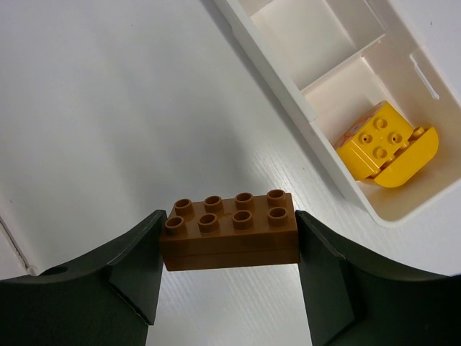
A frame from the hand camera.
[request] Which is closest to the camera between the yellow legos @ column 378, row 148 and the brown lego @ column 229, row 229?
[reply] The brown lego
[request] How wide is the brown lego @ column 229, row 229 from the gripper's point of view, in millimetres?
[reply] 34 mm
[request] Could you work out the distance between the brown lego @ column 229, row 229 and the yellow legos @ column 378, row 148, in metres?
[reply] 0.150 m
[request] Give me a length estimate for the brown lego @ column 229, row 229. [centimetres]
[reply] 6.1 cm
